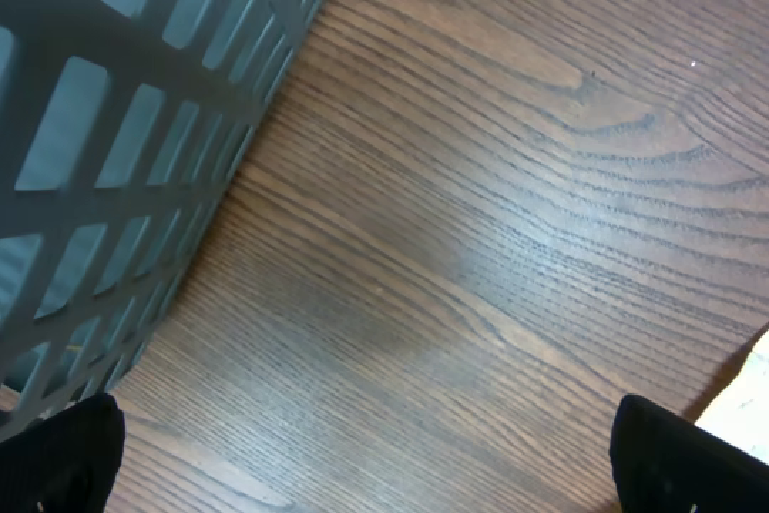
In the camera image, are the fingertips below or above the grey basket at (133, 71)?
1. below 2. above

1. below

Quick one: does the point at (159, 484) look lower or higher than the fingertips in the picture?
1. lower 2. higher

1. lower

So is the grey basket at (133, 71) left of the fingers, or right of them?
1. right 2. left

2. left

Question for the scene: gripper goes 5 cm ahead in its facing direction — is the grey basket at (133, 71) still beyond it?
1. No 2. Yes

1. No

